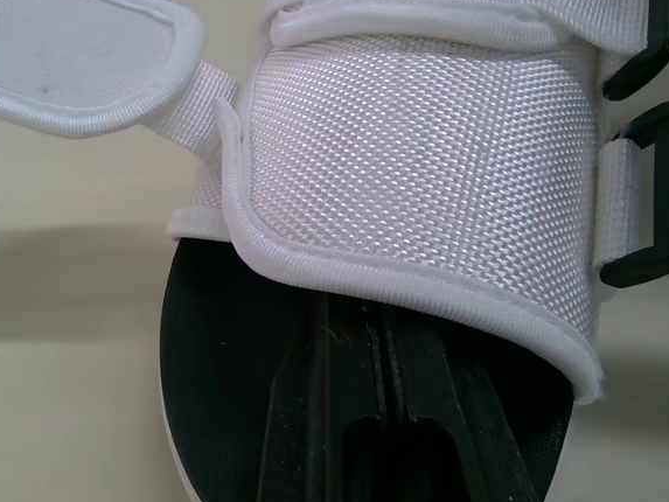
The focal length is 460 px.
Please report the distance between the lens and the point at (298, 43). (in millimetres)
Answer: 96 mm
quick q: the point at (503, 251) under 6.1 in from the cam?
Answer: yes
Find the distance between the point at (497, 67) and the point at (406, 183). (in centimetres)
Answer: 3.1 cm
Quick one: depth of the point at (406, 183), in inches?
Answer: 2.9 in
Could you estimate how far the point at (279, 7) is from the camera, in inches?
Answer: 3.9 in
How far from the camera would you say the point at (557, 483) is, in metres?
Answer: 0.097 m
